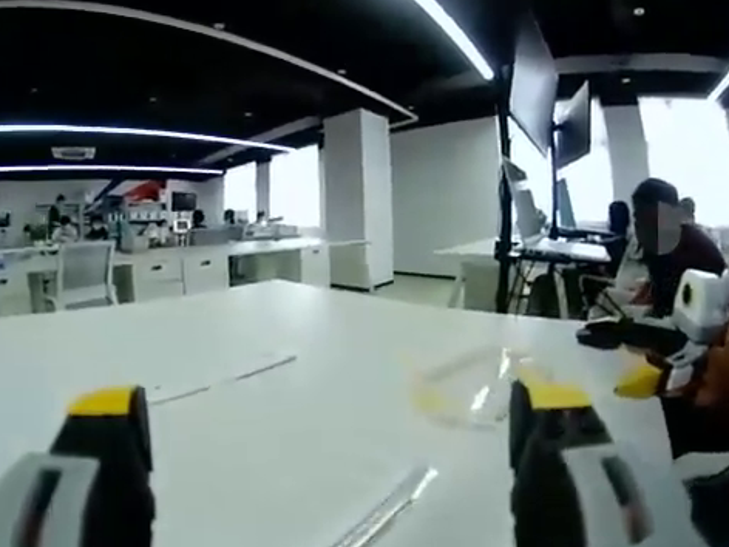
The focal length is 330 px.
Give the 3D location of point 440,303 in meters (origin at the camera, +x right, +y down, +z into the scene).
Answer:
(0.891, 0.357, 3.709)

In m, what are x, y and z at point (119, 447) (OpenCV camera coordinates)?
(-0.062, 0.049, 0.058)

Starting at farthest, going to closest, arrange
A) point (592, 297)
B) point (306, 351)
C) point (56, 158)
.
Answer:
point (56, 158), point (592, 297), point (306, 351)

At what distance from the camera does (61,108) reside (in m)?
2.229

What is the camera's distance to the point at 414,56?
3.005 metres

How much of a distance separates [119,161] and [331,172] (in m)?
4.053

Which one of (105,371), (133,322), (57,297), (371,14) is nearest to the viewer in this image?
(105,371)

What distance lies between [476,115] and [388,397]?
534.2 centimetres

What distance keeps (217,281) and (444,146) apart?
4200 millimetres

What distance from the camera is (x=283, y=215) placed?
585.9cm

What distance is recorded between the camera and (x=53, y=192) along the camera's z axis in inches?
148.39

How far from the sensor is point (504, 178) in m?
0.836

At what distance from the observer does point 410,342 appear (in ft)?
1.947

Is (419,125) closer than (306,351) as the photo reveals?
No

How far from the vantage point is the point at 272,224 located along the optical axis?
18.006 feet

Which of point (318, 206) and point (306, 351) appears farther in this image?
point (318, 206)

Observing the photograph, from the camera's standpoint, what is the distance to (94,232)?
3.872 m

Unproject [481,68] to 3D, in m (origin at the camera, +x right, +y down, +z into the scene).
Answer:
(1.314, -2.101, 2.792)

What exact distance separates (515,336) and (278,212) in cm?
573.9

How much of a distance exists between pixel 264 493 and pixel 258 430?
4.00 inches

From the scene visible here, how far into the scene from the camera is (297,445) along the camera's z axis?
0.977ft

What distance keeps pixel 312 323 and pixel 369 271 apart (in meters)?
3.855
